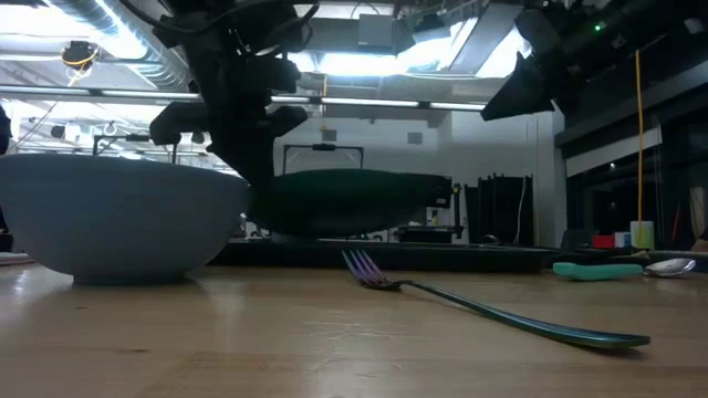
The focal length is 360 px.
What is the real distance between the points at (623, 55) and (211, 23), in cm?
42.2
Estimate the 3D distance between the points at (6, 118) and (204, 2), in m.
0.259
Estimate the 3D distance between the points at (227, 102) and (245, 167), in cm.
7.0
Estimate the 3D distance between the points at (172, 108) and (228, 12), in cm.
15.8
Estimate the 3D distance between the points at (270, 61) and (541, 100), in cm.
28.8
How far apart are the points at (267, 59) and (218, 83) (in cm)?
6.8
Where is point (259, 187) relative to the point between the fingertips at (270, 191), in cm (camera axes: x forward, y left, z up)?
-0.2, 1.2, 0.5
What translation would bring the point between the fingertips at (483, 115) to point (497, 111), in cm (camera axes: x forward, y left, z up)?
-1.8, -0.9, 0.1
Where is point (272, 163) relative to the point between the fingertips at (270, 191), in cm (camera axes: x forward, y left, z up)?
0.3, -0.2, 3.2
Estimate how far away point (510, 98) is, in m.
0.409
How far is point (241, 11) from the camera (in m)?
0.379
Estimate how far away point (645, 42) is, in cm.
35.3
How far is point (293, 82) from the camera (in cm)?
37.0
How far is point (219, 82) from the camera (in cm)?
36.4
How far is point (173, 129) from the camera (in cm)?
31.4
